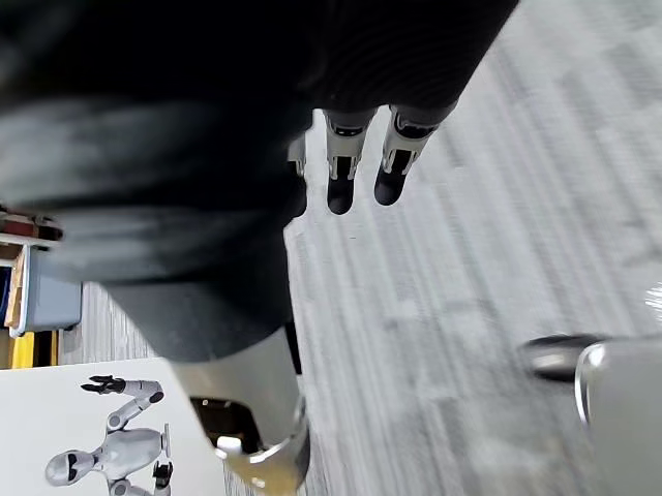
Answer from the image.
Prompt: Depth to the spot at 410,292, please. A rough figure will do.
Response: That's 0.61 m.

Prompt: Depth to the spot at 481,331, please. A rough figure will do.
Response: That's 0.52 m.

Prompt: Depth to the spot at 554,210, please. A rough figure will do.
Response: That's 0.48 m.

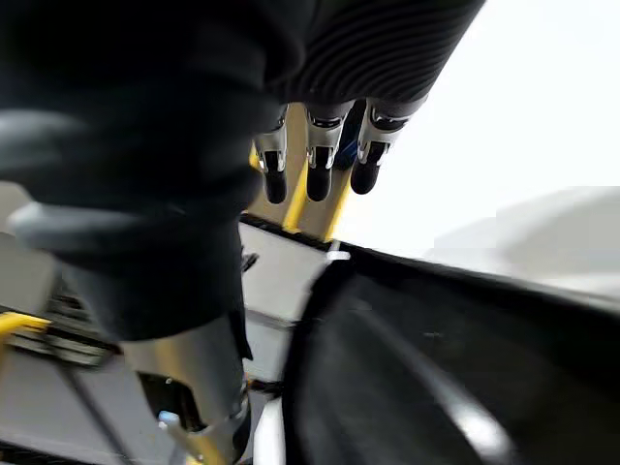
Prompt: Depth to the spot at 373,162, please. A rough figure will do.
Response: That's 0.14 m.

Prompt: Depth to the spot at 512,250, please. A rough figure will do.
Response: That's 0.12 m.

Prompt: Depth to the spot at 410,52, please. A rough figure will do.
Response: That's 0.06 m.

